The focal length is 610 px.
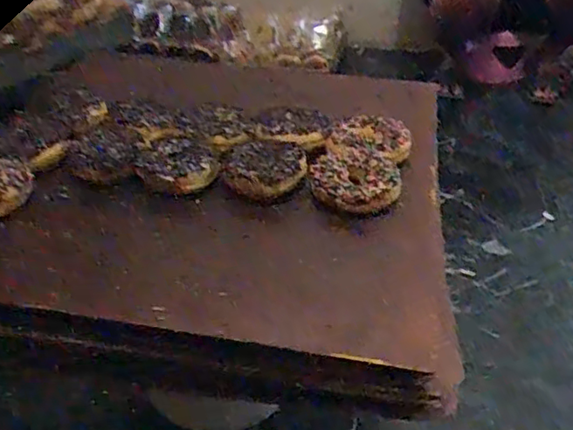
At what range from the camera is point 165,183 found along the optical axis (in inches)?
28.26

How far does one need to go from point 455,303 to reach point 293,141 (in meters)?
0.65

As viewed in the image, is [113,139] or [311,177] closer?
[311,177]

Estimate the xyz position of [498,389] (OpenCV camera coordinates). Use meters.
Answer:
(0.369, 0.304, 1.080)

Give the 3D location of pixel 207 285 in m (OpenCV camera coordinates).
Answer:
(-0.106, 0.094, 0.814)

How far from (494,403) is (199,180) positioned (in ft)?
2.26

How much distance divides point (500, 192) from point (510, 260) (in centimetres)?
23.3

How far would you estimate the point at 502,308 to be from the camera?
49.93 inches

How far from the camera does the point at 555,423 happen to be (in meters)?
1.02

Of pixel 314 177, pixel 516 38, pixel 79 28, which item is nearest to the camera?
pixel 314 177

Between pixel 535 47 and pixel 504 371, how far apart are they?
1.29m

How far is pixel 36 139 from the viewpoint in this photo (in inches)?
30.26

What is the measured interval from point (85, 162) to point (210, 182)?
0.17 metres

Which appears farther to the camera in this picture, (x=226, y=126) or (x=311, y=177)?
(x=226, y=126)

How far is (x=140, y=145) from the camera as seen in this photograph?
769 millimetres

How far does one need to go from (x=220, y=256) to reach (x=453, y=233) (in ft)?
2.64

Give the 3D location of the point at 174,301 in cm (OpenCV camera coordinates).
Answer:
(-15.4, 11.8, 83.5)

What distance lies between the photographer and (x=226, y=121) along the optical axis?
0.78 metres

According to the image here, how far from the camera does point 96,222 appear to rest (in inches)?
30.22

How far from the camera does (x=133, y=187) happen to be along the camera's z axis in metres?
0.74

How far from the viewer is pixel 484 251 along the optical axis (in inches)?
55.35

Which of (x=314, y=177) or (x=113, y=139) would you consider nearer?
(x=314, y=177)

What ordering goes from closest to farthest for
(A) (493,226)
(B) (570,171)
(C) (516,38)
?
(A) (493,226) < (B) (570,171) < (C) (516,38)
